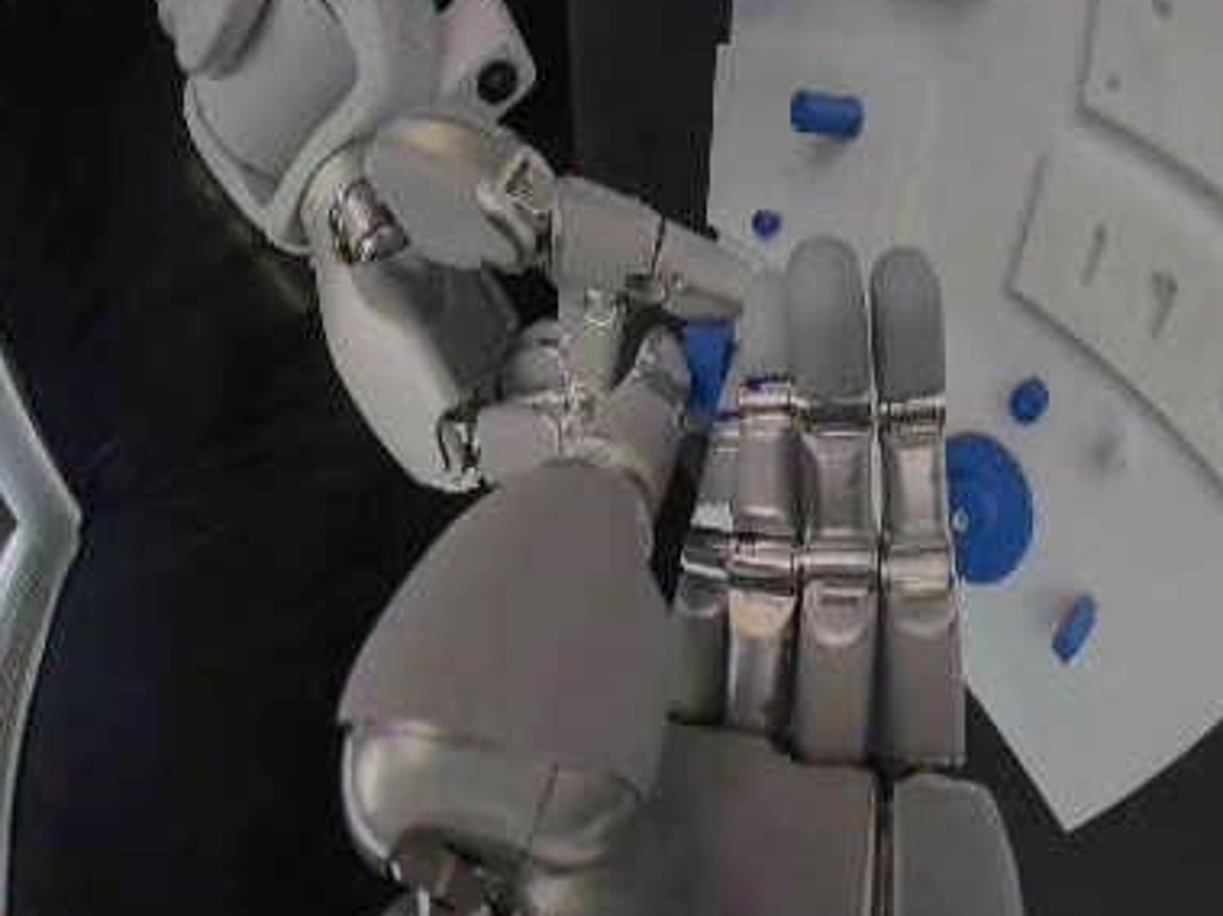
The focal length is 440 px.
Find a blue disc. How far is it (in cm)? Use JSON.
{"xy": [985, 504], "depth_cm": 16.0}
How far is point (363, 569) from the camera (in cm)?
74.6
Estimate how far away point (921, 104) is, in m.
0.146
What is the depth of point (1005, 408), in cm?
15.5
